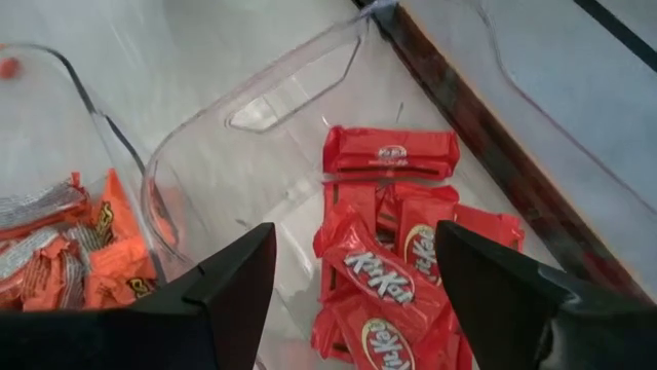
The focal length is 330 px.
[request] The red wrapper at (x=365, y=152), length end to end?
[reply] 84 millimetres.
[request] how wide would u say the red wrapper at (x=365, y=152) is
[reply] 29 millimetres.
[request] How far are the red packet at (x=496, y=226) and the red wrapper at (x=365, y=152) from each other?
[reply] 89 millimetres.
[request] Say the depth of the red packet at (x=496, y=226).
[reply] 195 millimetres.
